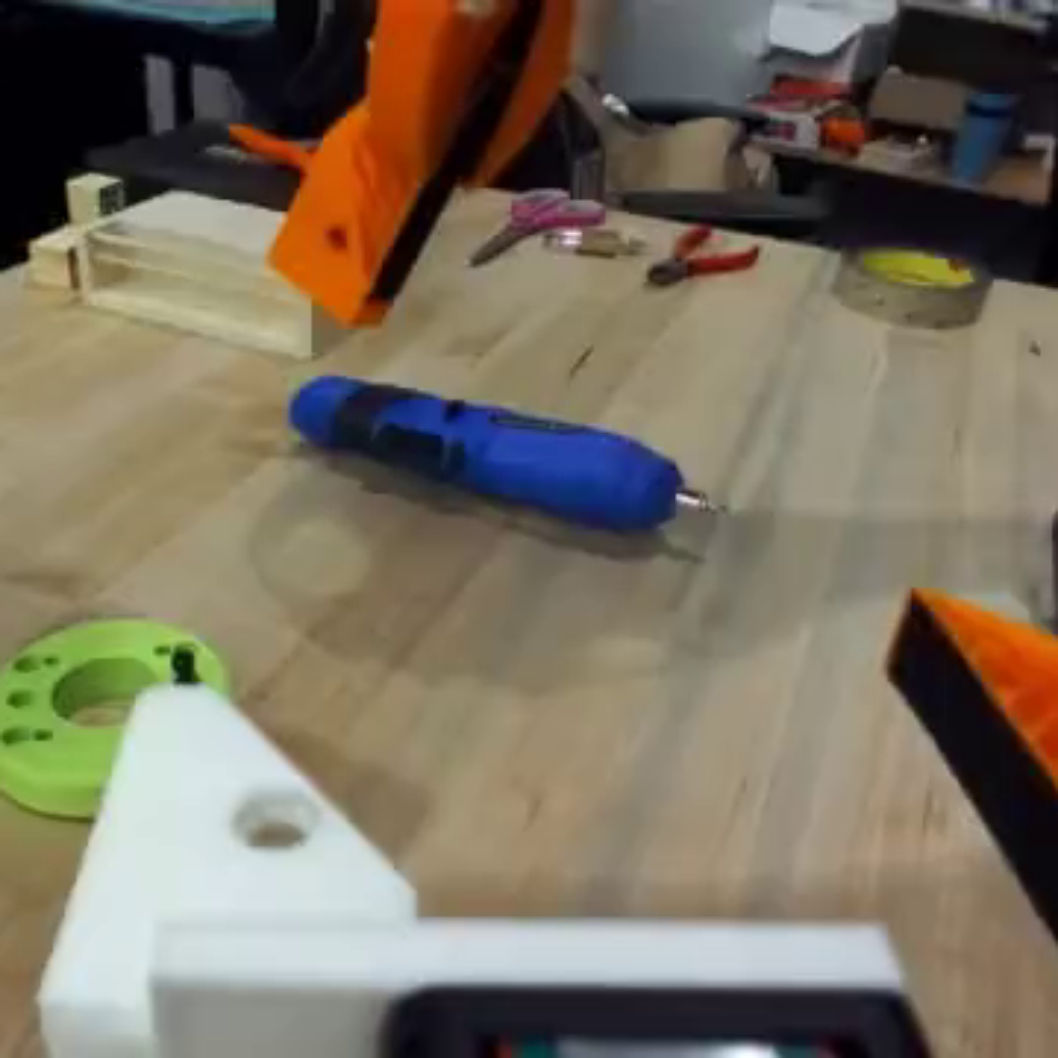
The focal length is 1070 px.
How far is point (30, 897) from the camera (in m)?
0.333
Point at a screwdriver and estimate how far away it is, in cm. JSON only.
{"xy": [492, 454], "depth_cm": 51.9}
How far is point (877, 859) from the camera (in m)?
0.362
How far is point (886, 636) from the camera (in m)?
0.465
